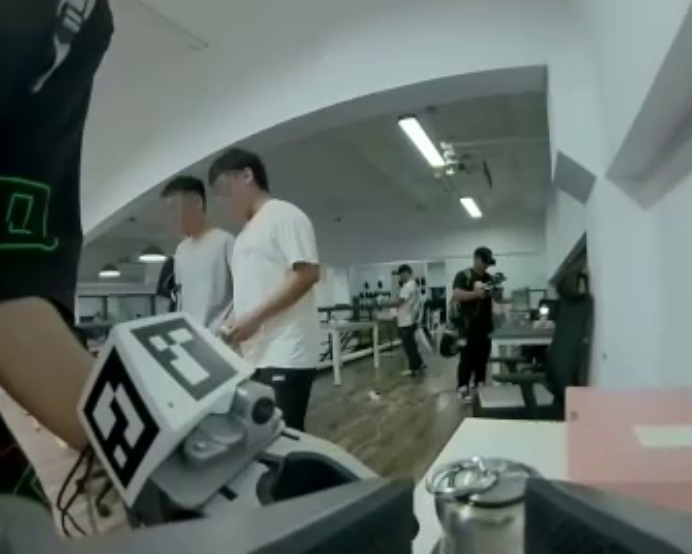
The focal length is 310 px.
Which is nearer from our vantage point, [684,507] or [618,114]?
[684,507]

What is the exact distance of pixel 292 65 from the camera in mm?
2054

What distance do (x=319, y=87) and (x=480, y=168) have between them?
2.780 meters

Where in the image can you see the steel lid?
(482, 515)

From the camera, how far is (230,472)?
14.8 centimetres

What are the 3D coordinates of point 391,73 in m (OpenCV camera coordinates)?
(0.176, -1.122, 1.621)

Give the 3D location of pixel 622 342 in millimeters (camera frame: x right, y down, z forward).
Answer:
(990, 216, 813)

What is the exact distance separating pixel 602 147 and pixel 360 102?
132.1 cm

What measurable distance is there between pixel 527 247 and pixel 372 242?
249.4 centimetres

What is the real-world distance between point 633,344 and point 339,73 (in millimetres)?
2095

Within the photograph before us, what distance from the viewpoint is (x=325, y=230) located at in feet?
17.931

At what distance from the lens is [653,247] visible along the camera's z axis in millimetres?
754

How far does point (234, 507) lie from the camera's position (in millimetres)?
133

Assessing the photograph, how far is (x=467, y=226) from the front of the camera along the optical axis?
457.0 centimetres

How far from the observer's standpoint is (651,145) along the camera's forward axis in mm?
632

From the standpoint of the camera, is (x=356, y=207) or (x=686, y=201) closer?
(x=686, y=201)

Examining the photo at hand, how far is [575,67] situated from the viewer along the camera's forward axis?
40.36 inches

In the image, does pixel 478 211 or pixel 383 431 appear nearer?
pixel 383 431
